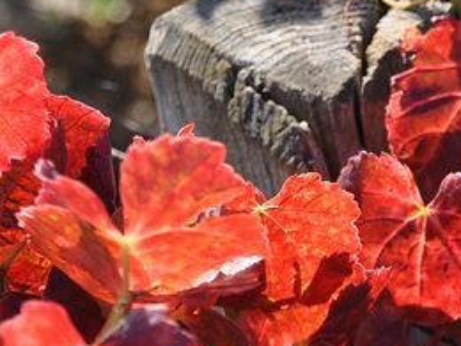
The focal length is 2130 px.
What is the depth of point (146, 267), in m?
0.616
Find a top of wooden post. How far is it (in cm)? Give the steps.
Position in the image: (282, 70)
Edge pixels: (158, 94), (442, 9)
Size in the image = √((442 - 158)² + (94 - 9)²) = 296 px
Physical size ≈ 11.0 cm
Depth = focal length · physical size / size in the image = 2130 · 11.0 / 296 = 79.2 cm
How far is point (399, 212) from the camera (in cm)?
70.6
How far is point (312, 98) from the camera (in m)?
0.764
